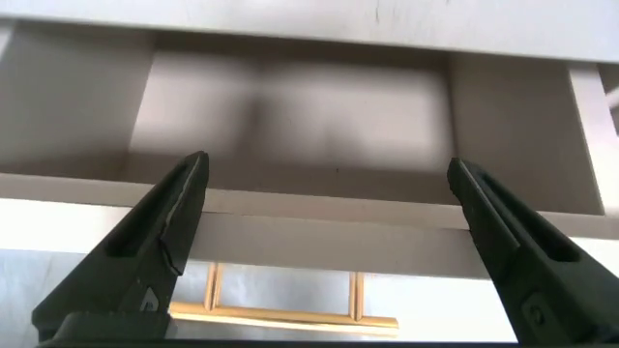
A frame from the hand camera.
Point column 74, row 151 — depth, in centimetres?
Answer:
25.5 centimetres
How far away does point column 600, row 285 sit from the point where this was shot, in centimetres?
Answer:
7.1 centimetres
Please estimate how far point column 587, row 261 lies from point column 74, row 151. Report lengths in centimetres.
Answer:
31.6 centimetres
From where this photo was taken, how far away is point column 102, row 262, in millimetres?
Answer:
75 millimetres
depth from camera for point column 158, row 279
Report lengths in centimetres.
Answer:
8.6 centimetres
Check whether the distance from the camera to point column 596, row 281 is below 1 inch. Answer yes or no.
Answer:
No
